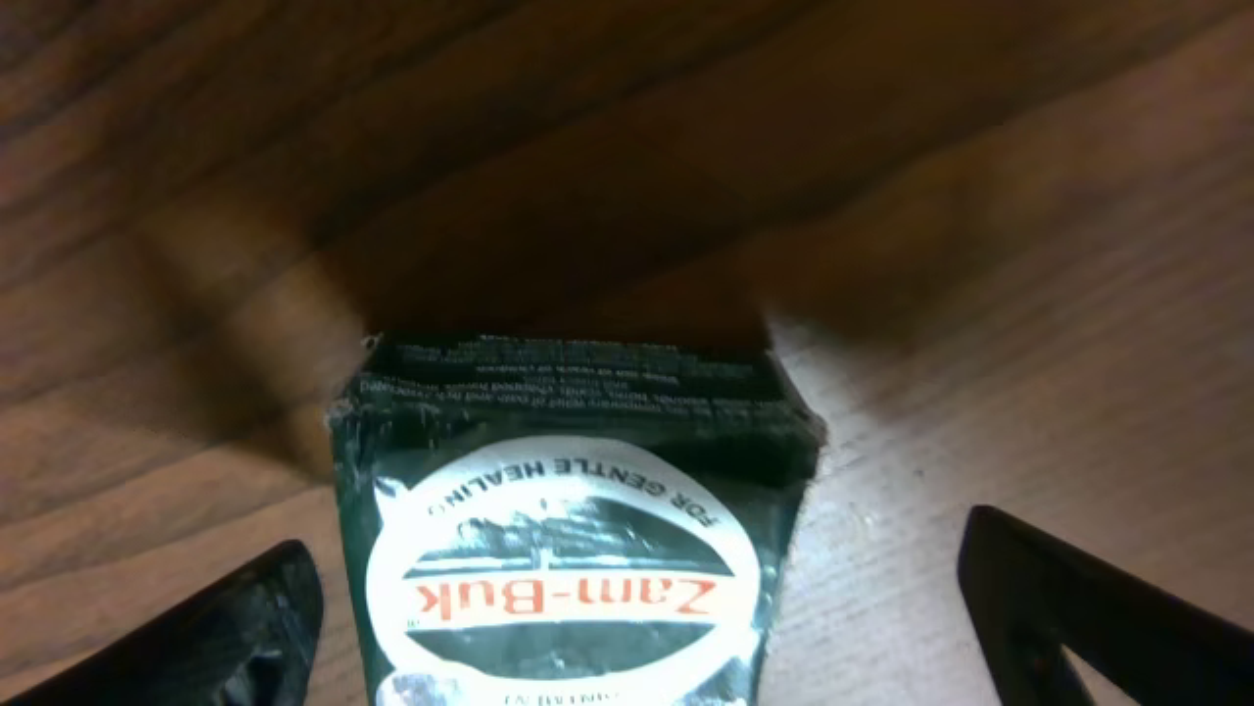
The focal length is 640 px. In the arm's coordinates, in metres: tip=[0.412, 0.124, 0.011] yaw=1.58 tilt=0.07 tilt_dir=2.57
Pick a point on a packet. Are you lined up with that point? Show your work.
Packet: pixel (573, 473)
Where the gripper would land: (620, 583)
Error right in the image ~ -0.007 m
Error up in the image ~ 0.023 m
Image right, in the arm's axes = (cos(yaw), sin(yaw)) = (cos(1.58), sin(1.58)) = (-0.009, 1.000)
Image up, in the arm's axes = (-sin(yaw), cos(yaw)) = (-1.000, -0.009)
Move = error right * image right + error up * image up = -0.007 * (-0.009, 1.000) + 0.023 * (-1.000, -0.009) = (-0.023, -0.007) m
Target = tip + move = (0.412, 0.124) + (-0.023, -0.007) = (0.389, 0.117) m
Length of the move = sqrt((-0.023)**2 + (-0.007)**2) = 0.024 m
Lined up (within 0.02 m)? 0.024 >= 0.02, so no
